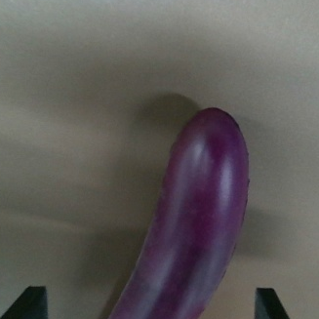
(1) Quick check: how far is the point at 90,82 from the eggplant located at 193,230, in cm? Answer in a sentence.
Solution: My estimate is 7.7 centimetres.
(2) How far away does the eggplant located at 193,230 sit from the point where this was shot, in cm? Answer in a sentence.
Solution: Its depth is about 15.1 centimetres.
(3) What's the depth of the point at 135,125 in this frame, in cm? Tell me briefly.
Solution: Depth: 17.5 centimetres.
